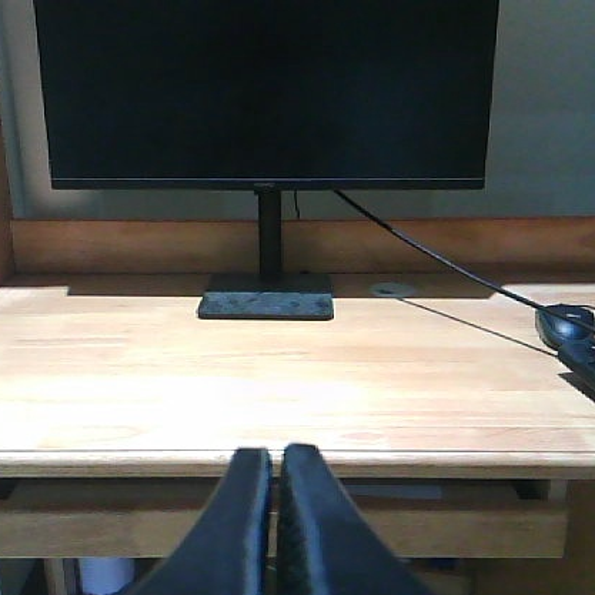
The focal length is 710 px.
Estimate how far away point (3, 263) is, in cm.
102.1
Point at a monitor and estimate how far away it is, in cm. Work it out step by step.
Position in the image: (264, 86)
Edge pixels: (50, 159), (484, 159)
Apparent size = 484 − 50 = 434 px
True size ≈ 51.8 cm
Distance from the camera = focal length × true size / apparent size = 710 × 51.8 / 434 = 84.7 cm
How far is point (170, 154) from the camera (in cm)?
85.4
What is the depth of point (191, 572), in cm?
8.2
